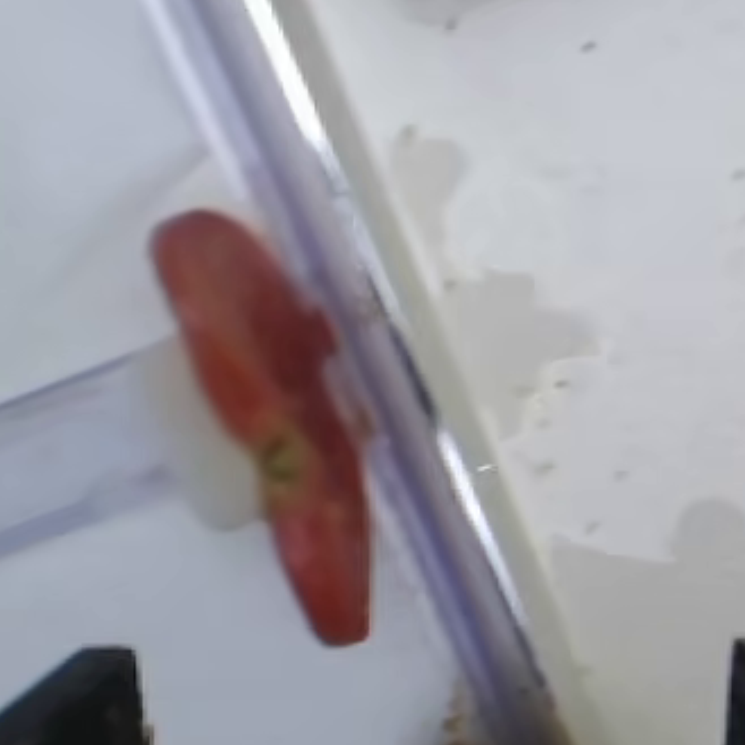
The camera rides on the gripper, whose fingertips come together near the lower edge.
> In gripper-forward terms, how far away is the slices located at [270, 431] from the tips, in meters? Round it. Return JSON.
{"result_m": 0.10}
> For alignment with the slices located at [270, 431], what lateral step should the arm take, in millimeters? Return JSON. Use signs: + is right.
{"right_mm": -30}
